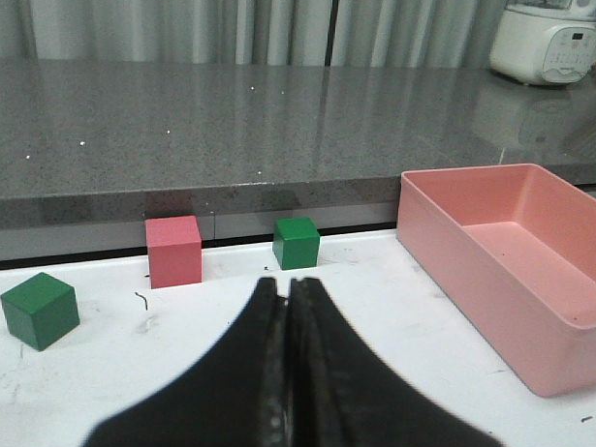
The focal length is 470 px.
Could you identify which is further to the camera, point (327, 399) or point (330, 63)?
point (330, 63)

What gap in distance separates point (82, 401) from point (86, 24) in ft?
2.951

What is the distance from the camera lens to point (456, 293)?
0.568 metres

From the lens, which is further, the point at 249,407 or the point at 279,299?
the point at 279,299

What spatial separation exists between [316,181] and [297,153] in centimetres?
9.4

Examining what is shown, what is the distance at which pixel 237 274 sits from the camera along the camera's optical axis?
1.971 ft

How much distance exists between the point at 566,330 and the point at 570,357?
0.031 m

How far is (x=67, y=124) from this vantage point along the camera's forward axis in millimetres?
726

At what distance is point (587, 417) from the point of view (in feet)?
1.497

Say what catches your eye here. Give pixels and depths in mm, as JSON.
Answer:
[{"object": "long grey speckled stone counter", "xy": [227, 120], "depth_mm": 809}, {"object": "white countertop appliance", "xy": [548, 37], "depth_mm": 1132}]

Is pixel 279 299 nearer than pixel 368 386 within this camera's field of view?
No

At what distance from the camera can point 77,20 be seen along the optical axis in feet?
3.356

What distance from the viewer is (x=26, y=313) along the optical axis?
0.451m

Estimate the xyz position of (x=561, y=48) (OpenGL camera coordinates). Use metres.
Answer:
(0.636, 0.422, -1.145)

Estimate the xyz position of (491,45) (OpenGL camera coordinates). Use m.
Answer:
(0.552, 0.507, -1.349)

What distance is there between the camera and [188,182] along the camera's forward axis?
1.970 feet

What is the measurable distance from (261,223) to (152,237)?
0.510 ft

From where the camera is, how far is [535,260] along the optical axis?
68.2cm
